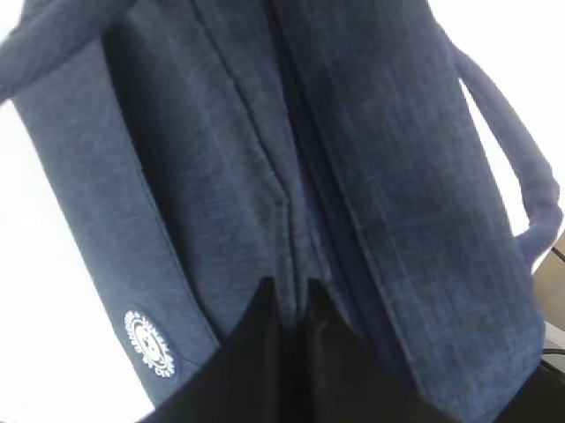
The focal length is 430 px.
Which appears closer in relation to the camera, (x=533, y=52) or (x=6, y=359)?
(x=6, y=359)

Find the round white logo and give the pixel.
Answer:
(150, 343)

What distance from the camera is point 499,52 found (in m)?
0.332

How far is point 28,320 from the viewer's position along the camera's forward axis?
0.256 metres

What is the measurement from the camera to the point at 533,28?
0.340 m

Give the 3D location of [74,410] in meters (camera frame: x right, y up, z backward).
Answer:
(-0.123, -0.126, -0.259)

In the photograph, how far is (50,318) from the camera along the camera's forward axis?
10.17 inches

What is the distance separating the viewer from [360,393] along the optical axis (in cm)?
6.8

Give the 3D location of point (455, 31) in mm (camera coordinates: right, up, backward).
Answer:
(128, 123, -324)

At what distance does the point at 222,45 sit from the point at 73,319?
0.219 meters

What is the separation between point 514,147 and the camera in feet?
1.100

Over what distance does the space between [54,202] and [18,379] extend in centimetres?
10.4

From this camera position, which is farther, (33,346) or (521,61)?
(521,61)

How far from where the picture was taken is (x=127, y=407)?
10.44 inches

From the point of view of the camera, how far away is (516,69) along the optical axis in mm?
335

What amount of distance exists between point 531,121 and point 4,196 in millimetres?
367

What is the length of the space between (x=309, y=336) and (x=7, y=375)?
24.4 cm

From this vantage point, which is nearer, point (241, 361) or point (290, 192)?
point (241, 361)
